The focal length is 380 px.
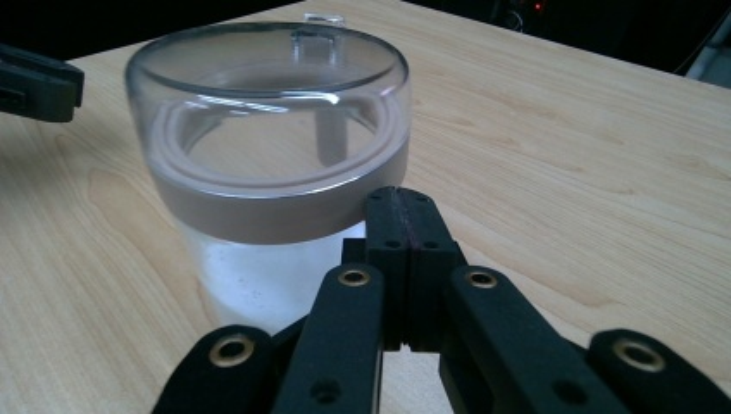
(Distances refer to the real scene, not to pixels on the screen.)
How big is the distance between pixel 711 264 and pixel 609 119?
150mm

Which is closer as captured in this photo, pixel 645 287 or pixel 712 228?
pixel 645 287

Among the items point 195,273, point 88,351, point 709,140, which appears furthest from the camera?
point 709,140

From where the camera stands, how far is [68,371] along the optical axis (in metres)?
0.15

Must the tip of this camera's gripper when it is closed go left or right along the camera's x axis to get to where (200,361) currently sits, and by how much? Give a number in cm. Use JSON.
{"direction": "left", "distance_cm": 3.3}

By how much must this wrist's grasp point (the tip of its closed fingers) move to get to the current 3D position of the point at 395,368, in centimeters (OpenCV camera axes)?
(0.4, 5.8, 3.8)

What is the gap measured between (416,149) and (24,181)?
247 millimetres

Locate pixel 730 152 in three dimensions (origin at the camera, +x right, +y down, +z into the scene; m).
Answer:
(0.268, -0.040, 0.274)

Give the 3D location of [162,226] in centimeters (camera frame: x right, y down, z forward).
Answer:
(-11.0, 1.1, 20.3)

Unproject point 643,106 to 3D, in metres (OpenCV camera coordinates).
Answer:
(0.243, -0.088, 0.324)

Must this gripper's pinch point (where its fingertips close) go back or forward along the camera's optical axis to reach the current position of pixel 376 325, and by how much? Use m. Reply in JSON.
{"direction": "back", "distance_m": 0.052}

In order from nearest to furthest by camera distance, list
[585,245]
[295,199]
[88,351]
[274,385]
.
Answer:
[274,385] → [295,199] → [88,351] → [585,245]

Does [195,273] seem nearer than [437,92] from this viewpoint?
Yes

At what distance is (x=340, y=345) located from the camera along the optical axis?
5.6 centimetres

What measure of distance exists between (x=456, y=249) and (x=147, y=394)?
134 millimetres

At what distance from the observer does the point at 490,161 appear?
25.7cm

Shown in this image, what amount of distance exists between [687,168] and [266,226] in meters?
0.30

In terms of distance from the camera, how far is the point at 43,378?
0.14 m

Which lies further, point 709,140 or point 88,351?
point 709,140

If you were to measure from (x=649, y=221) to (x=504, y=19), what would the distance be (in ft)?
5.48

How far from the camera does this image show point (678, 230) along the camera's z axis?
0.699 ft

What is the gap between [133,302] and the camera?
0.17m

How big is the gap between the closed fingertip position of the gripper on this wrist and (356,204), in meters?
0.01

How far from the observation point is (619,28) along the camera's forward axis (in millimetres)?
1241

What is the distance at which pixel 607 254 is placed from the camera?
0.20m

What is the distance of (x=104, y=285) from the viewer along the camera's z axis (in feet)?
0.57

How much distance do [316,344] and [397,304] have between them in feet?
0.09
